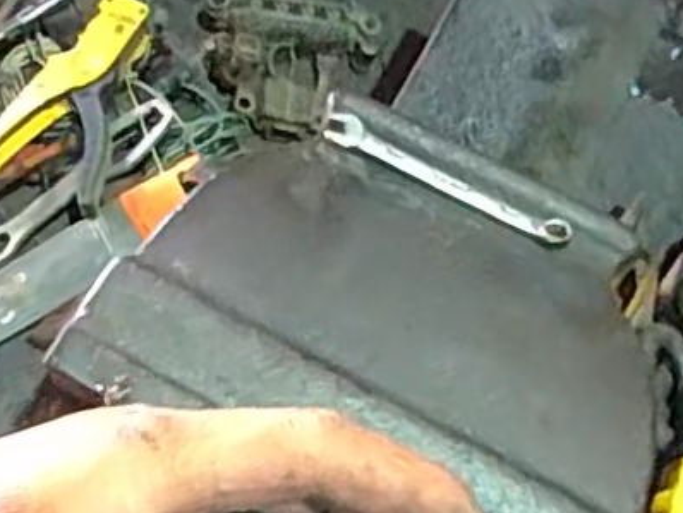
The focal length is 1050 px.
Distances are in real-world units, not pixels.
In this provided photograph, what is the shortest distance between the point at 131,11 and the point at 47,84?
0.251 ft

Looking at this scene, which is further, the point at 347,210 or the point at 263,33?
the point at 263,33

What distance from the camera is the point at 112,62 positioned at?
0.621 m

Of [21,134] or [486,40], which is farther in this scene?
[21,134]

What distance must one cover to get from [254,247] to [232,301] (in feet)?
0.079

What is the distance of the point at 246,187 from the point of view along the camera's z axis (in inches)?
15.32

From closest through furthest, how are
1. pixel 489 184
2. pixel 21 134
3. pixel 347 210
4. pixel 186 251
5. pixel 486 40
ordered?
pixel 186 251, pixel 347 210, pixel 489 184, pixel 486 40, pixel 21 134

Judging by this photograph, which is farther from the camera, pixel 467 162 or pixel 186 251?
pixel 467 162

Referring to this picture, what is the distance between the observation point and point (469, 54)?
530 millimetres

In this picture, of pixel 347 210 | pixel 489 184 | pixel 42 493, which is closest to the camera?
pixel 42 493

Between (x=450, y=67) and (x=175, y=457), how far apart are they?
13.48 inches

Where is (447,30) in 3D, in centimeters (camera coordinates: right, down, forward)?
(5.2, -11.4, 53.1)

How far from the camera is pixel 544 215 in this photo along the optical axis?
45.9 centimetres

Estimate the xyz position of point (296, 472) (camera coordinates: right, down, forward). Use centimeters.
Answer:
(-1.0, 4.6, 22.7)

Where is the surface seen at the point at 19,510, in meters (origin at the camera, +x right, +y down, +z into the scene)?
(-0.069, 0.055, 0.221)

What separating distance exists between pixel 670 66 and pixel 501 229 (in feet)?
1.099

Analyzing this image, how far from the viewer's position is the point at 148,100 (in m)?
0.623

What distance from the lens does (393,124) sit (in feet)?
1.543

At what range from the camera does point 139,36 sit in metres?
0.651

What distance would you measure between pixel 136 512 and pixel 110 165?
0.420 metres

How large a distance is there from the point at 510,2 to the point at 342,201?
192mm

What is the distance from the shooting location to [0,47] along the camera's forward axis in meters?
0.653

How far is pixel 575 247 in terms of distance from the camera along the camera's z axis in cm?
46.1
